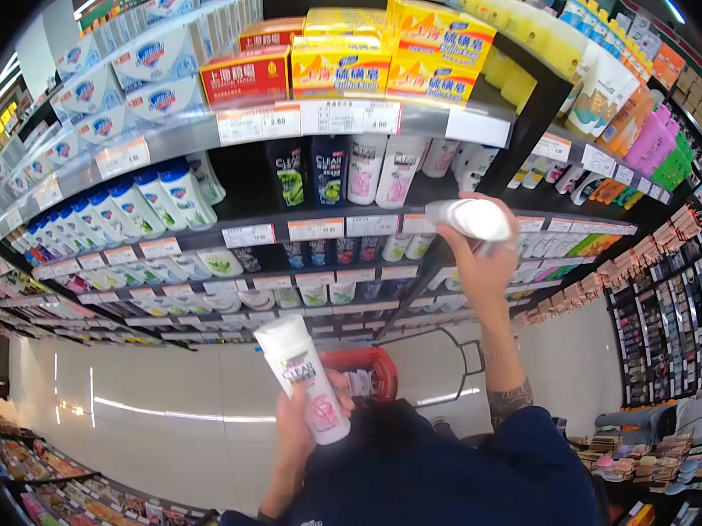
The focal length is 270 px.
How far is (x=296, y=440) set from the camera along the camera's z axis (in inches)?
10.37

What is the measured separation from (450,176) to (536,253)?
0.46 m

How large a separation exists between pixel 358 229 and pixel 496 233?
28.4 cm

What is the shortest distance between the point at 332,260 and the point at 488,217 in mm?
447

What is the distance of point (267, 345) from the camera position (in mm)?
270

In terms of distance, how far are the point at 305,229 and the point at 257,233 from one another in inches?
3.37

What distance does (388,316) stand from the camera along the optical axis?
1147 millimetres

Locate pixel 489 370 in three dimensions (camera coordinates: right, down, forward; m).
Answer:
(0.210, 0.162, 0.346)

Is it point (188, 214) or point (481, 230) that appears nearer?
point (481, 230)

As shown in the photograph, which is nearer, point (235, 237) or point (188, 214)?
point (188, 214)

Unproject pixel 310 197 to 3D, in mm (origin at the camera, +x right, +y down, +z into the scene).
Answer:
(-67, -111, 440)

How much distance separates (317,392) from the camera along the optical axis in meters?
0.28

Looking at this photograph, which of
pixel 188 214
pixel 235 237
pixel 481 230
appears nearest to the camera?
pixel 481 230

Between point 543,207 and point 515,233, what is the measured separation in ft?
1.80

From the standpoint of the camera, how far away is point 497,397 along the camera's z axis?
0.34m

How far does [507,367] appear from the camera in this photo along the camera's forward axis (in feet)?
1.04

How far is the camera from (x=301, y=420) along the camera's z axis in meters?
0.27

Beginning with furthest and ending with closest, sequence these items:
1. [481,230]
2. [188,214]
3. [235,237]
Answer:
[235,237] > [188,214] > [481,230]

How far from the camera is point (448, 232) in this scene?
0.885 ft

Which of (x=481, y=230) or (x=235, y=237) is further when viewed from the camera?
(x=235, y=237)

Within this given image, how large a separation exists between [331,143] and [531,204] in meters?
0.57

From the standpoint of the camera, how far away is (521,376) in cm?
31.8

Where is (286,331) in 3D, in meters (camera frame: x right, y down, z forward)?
(-0.068, 0.071, 0.269)
